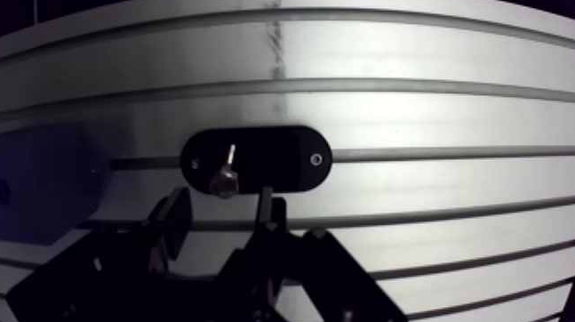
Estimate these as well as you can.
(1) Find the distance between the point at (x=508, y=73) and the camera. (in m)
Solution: 0.225 m
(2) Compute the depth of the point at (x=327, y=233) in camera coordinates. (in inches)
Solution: 5.0 in
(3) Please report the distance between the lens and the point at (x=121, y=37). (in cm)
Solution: 22.1 cm
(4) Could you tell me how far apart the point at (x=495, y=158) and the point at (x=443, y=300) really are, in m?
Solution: 0.134 m
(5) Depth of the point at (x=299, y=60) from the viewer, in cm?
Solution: 22.4 cm
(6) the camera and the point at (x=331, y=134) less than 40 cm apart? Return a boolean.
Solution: true
